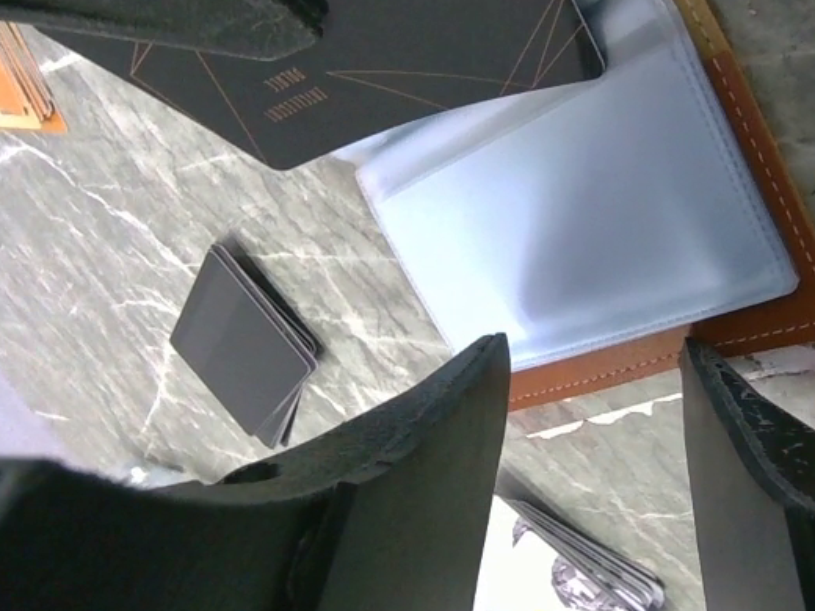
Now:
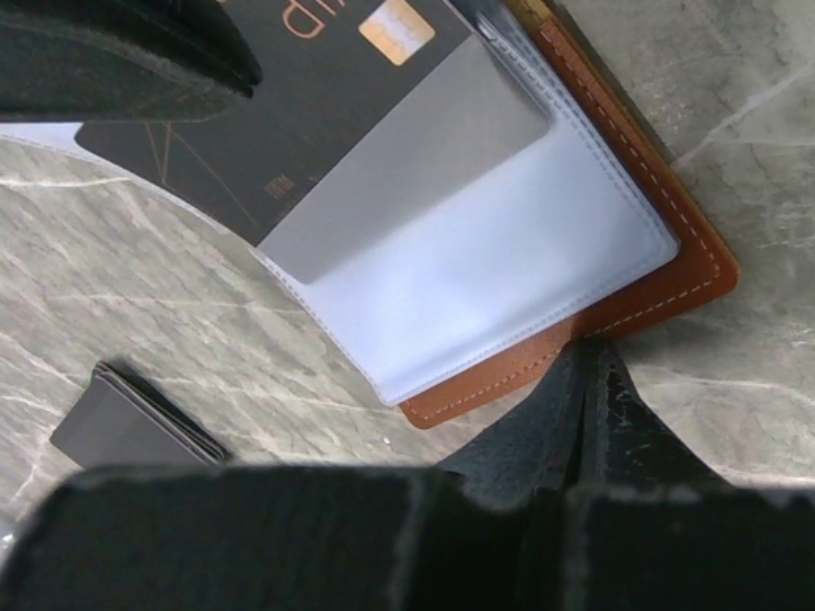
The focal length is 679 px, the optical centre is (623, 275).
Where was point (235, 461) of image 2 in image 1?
[326, 356]
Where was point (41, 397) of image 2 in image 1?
[168, 297]
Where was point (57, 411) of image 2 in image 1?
[178, 312]
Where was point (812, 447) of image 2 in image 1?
out of view
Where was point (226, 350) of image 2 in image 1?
[323, 205]
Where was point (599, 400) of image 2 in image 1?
on the gripper
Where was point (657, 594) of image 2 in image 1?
on the gripper
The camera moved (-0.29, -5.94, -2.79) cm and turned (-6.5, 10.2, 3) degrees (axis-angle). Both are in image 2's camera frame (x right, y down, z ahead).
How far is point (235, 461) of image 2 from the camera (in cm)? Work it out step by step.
In image 1: (326, 356)
Lens distortion: small
Without the rotation = (326, 356) rotated by (6.5, -10.2, -3) degrees = (175, 303)
Disparity in y = 303 - 461 = -158 px
Pixels from centre = 303 - 275 = 28 px
Depth = (focal length * move down - pixels from centre * move ahead) / disparity = (679 * (-5.94) - 28 * (-2.79)) / (-158) = (-4033.26 - (-78.12)) / (-158) = -3955.14 / (-158) = 25.0 cm
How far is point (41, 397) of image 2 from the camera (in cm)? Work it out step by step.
In image 1: (168, 297)
Lens distortion: too large to triangulate
Estimated depth: about 27.5 cm
